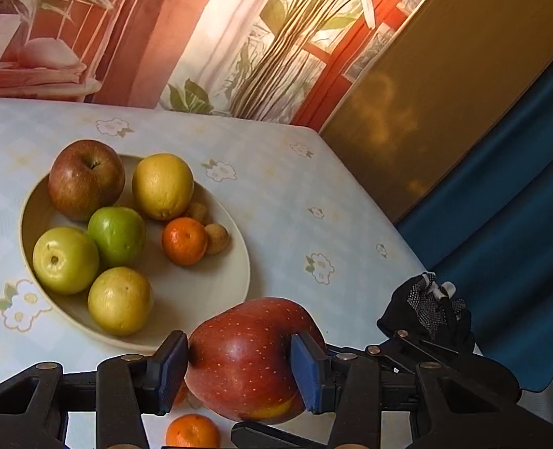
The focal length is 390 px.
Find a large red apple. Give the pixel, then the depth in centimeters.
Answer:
(251, 362), 13.8 centimeters

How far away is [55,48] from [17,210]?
0.926ft

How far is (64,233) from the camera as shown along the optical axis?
22.9 cm

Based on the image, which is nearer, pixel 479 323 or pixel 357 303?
pixel 357 303

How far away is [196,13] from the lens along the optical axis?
50.2 centimetres

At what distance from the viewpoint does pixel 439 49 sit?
70.3cm

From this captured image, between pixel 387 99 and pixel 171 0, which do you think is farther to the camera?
pixel 387 99

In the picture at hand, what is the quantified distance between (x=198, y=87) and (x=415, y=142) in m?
0.505

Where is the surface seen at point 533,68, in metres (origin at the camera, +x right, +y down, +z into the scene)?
(0.584, -0.355, 0.682)

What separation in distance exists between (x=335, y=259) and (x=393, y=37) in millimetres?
518

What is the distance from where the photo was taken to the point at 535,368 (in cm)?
52.0

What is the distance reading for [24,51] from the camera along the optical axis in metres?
0.391

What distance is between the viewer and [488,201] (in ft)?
2.529

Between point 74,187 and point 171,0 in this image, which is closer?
point 74,187

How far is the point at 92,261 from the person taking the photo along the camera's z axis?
9.40 inches

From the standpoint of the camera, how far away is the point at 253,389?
137 mm

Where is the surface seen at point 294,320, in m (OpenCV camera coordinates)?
(0.008, 0.040, 0.158)

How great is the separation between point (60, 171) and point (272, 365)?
0.217 metres
